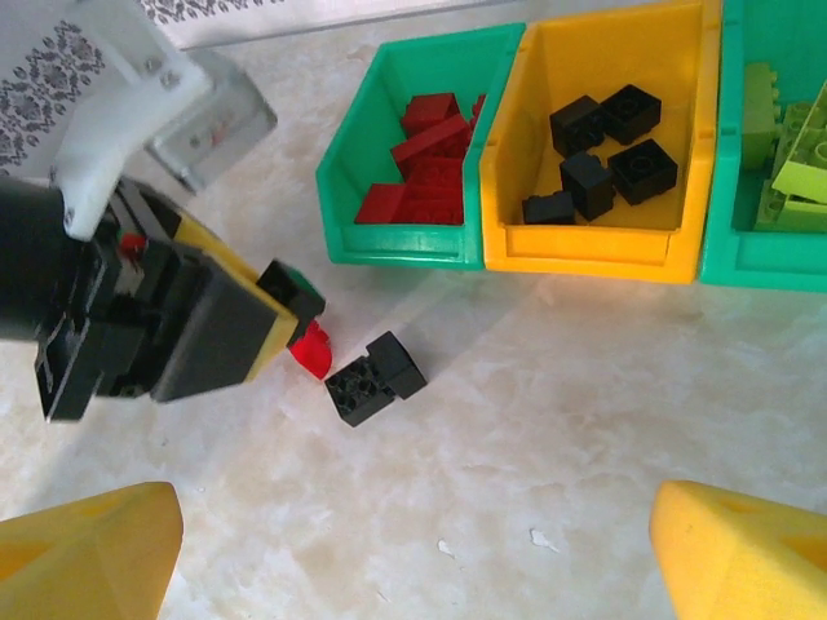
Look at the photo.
If the gripper were to line up with the yellow bin at [662, 48], would it shift left or right? Reply in plain English.
Answer:
Pretty sure it's right.
how much left or right till im lined up with the red lego at [427, 110]
No need to be exact. Reply in plain English.
Answer:
Something like 12 mm right.
How much do I need to move up or down, in my own frame, to center the gripper on the yellow bin at [662, 48]? No need to be exact. Reply in plain English.
Answer:
Nudge it 87 mm up.
